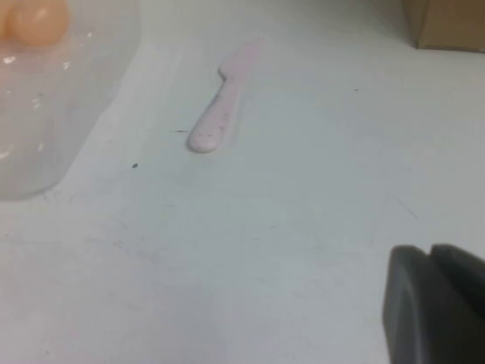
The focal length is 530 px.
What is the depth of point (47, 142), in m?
0.357
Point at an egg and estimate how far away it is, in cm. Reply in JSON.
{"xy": [39, 17], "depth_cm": 42.7}
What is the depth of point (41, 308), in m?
0.260
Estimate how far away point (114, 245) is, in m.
0.291
